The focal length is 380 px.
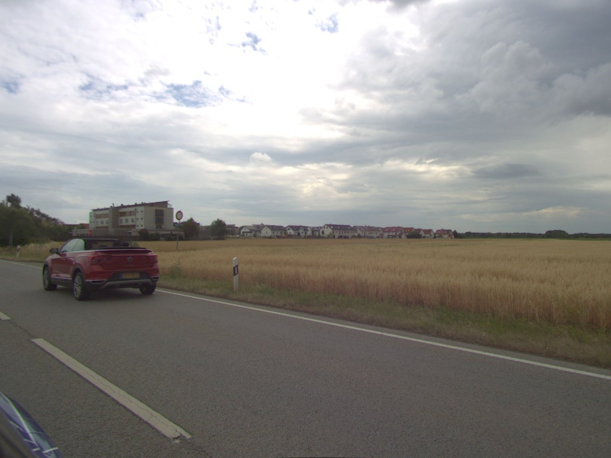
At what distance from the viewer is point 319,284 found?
32.1 ft

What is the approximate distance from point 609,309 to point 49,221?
1666 inches

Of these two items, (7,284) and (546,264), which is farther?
(7,284)

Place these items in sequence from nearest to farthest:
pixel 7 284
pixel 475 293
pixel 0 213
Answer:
pixel 475 293 < pixel 7 284 < pixel 0 213

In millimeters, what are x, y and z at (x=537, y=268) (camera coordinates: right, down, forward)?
(5948, 992, 9537)

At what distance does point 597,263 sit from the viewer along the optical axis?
10.3 m

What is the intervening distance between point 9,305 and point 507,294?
10284mm

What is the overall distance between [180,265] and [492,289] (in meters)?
6.60

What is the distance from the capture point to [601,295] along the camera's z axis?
5912 mm

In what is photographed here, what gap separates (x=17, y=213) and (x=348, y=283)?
37.3m

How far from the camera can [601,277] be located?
7548 millimetres

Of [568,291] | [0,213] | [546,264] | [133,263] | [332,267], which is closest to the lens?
[568,291]

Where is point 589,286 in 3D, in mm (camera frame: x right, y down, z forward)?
(5405, 1063, 7033)

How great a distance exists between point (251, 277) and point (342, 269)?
9.68 feet

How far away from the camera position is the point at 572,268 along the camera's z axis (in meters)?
8.92

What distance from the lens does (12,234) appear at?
38818 mm

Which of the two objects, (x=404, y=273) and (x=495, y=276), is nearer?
(x=495, y=276)

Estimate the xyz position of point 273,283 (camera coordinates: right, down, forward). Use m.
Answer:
(-0.95, 1.59, 11.40)

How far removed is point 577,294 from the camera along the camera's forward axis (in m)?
6.10

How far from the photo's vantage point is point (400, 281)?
339 inches

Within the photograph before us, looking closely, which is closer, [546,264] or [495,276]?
[495,276]

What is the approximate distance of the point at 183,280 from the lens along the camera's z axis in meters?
8.69

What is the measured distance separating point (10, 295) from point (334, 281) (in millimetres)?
8423
